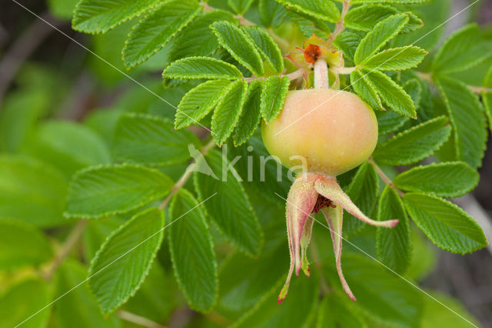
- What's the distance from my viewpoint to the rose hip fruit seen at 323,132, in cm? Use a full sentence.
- Measured from the camera, the rose hip fruit seen at 323,132 is 12.8 cm away.
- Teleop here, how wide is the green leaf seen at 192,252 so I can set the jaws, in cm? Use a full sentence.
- The real-world width of the green leaf seen at 192,252 is close to 1.0 cm.
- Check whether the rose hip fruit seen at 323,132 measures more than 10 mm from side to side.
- Yes.
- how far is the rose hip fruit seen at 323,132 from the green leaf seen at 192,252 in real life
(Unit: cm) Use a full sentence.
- The green leaf seen at 192,252 and the rose hip fruit seen at 323,132 are 5.1 cm apart.
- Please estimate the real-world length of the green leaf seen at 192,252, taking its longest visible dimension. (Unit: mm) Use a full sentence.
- The real-world length of the green leaf seen at 192,252 comes to approximately 30 mm.
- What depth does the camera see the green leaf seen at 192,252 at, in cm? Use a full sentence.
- In this image, the depth of the green leaf seen at 192,252 is roughly 16.1 cm.
